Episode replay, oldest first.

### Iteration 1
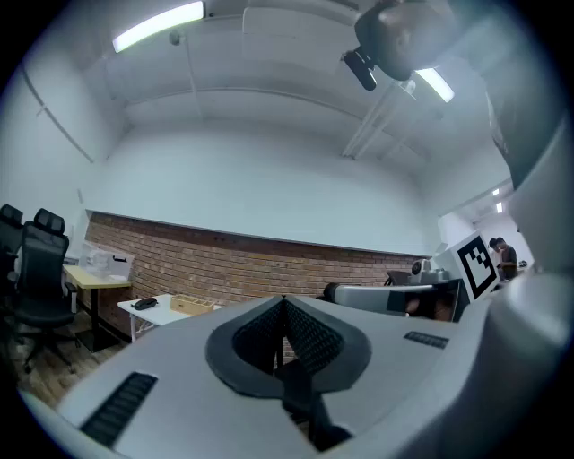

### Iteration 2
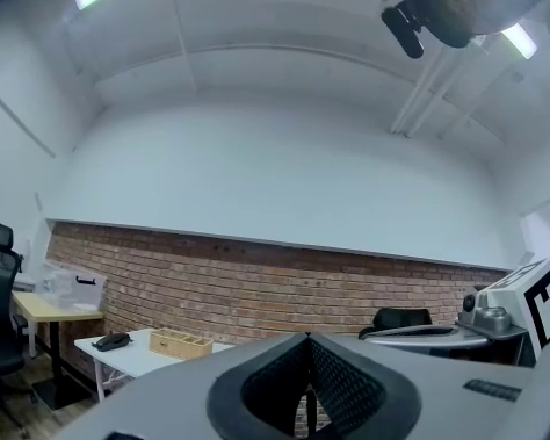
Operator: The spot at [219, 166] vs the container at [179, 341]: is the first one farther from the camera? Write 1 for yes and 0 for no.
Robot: 1
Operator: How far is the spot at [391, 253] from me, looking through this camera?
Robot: 1.01 m.
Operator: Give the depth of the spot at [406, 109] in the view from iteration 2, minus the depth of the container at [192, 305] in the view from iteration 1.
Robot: 0.50 m.
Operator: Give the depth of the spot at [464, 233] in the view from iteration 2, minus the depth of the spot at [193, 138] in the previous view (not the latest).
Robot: -0.33 m.
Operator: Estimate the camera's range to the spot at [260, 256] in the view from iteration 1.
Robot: 1.28 m.
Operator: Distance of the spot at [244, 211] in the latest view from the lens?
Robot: 1.16 m.
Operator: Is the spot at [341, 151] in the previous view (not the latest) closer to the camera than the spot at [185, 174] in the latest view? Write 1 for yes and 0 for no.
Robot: 0
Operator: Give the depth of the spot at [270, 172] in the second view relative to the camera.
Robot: 1.28 m.
